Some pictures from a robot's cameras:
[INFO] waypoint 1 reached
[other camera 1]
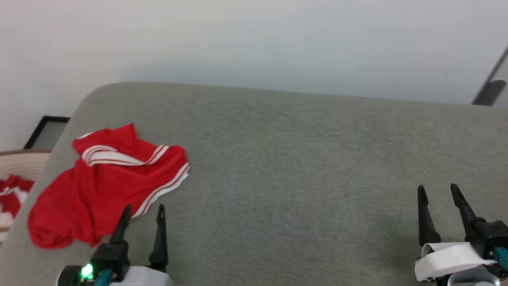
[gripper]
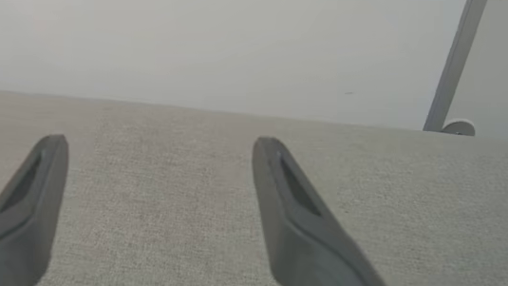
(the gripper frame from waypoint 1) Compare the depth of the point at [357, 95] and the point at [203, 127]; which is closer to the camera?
That's the point at [203, 127].
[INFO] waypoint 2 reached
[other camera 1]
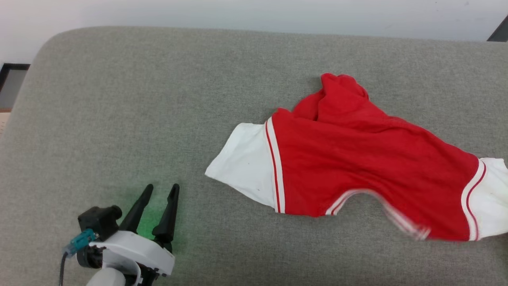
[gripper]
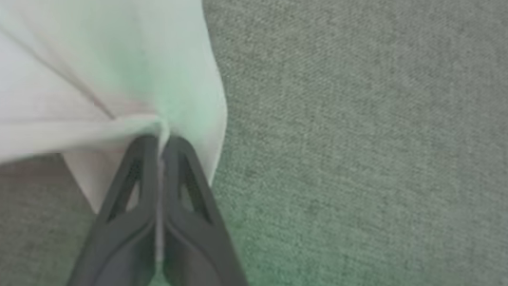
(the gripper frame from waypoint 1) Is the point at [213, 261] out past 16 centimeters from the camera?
yes
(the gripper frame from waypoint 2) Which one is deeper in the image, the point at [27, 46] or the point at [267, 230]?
The point at [267, 230] is the farther one.
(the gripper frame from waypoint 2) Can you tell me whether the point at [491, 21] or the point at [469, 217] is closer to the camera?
That would be the point at [469, 217].
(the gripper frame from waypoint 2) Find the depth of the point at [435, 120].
Approximately 16.1 centimeters.
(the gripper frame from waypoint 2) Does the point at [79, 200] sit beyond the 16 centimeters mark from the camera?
no
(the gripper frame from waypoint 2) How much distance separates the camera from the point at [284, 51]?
That's 13.9 centimeters.
